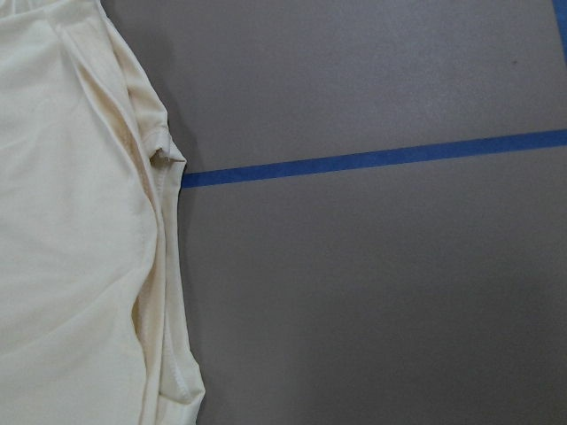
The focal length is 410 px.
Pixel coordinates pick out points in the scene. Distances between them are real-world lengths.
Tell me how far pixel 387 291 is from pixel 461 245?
1.98 inches

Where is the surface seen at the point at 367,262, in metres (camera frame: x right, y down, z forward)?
(0.050, 0.031, 0.246)

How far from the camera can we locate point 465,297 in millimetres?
233

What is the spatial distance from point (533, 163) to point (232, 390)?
0.734 feet

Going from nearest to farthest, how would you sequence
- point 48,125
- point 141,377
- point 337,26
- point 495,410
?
point 495,410 → point 141,377 → point 337,26 → point 48,125

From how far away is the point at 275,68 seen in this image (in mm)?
281

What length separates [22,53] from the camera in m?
0.322

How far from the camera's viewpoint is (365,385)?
0.234 meters

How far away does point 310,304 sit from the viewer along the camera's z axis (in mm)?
248

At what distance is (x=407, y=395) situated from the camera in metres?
0.229

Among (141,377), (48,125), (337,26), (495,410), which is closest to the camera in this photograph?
(495,410)

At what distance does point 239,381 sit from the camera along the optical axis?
24.7cm

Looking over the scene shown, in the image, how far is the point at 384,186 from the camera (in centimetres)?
25.3

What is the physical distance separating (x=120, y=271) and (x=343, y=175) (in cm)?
15.8

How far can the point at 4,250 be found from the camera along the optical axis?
0.285m

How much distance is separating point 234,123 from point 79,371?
0.189m

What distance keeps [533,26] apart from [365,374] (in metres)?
0.237

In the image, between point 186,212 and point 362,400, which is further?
point 186,212

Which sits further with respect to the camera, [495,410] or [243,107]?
[243,107]

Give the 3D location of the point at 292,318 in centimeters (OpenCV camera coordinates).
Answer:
(0.5, 6.5, 24.8)

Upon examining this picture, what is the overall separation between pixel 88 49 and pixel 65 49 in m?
0.025

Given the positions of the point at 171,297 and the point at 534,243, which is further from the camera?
the point at 171,297

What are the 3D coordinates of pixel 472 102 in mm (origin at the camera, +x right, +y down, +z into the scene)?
(116, -67, 253)
